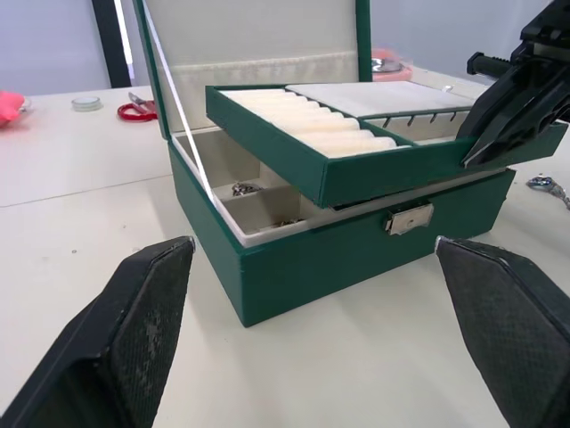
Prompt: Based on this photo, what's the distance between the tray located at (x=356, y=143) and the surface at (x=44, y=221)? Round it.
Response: 27 centimeters

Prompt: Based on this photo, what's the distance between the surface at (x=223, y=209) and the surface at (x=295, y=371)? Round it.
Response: 9 centimeters

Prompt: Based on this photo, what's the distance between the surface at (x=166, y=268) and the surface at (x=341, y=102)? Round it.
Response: 21 centimeters

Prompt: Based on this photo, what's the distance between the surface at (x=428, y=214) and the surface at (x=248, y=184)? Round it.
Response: 17 centimeters

